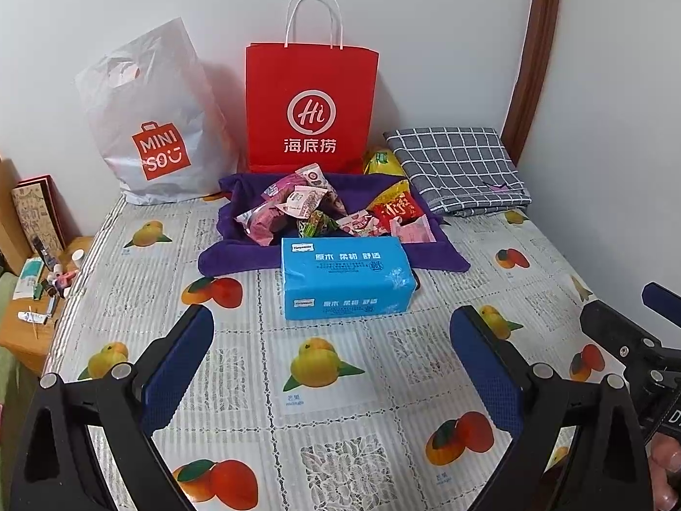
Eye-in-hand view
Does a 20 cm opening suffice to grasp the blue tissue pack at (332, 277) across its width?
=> Yep
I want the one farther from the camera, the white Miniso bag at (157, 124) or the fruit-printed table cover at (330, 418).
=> white Miniso bag
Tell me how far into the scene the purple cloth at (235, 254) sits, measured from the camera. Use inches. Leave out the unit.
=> 15.1
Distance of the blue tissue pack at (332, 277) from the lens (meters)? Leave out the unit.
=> 0.328
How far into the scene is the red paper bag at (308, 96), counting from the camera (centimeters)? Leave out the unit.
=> 47.7
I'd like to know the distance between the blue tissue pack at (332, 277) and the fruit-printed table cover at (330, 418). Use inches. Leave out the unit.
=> 6.0
